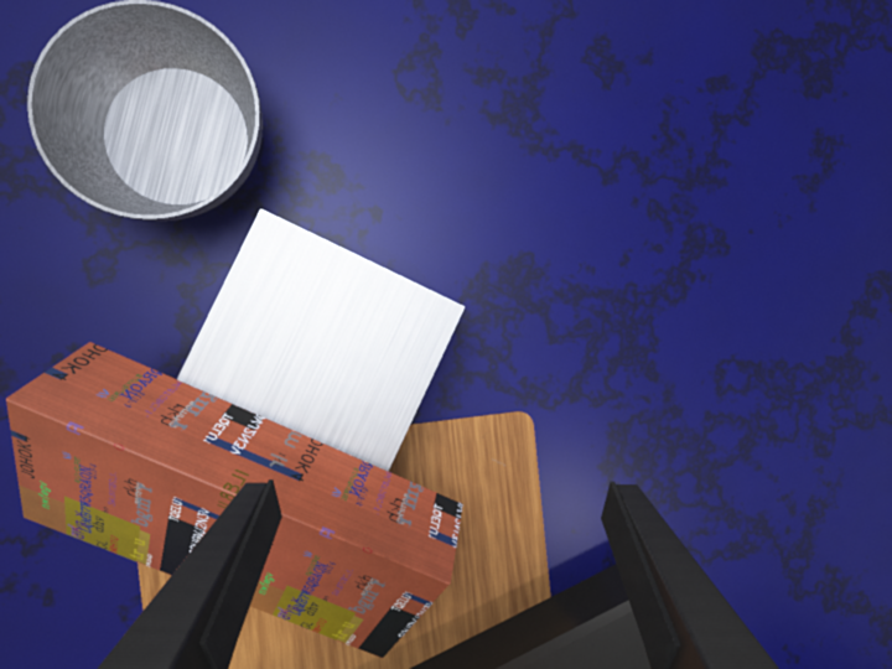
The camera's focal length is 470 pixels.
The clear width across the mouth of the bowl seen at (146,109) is 9 cm.
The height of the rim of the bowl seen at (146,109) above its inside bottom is 3 cm.
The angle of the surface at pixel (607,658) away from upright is 90 deg.
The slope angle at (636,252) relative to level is 0 deg.
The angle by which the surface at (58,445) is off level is 35 deg.
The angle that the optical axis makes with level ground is 84 deg.
